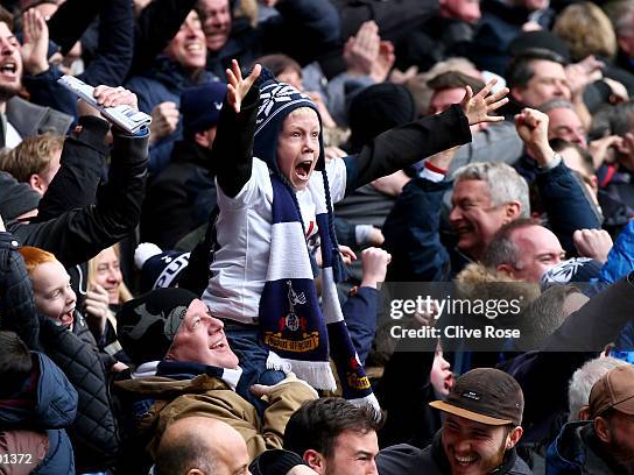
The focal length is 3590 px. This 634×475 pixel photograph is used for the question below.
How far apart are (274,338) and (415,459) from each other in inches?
33.0

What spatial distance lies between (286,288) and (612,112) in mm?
9231

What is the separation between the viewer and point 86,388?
45.0 ft

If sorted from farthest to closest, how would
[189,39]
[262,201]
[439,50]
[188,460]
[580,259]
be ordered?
1. [439,50]
2. [189,39]
3. [580,259]
4. [262,201]
5. [188,460]

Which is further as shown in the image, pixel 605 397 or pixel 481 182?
pixel 481 182

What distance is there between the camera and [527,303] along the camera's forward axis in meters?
16.8

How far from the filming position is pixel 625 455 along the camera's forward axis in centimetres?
1407

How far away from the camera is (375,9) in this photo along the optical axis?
2553cm

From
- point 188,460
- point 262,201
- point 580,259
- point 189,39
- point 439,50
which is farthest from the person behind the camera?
point 439,50

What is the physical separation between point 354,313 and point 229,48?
801 centimetres

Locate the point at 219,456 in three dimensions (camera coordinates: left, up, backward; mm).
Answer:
(332, -749, -12257)

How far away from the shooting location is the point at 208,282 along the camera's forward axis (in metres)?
15.3

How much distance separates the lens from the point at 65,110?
65.3 feet

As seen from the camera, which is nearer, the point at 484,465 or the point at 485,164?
the point at 484,465

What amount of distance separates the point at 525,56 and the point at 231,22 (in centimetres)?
215

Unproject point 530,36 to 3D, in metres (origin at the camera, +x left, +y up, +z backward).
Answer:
(-1.50, 1.41, -25.22)

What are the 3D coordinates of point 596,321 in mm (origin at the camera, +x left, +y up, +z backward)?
(-1194, -361, -15369)

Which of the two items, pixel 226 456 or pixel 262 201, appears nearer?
pixel 226 456

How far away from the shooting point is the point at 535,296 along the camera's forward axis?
16.9m

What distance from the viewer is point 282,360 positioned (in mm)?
14656

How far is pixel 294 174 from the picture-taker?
14789 millimetres

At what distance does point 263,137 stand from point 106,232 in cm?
76

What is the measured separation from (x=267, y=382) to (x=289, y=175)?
0.94 meters
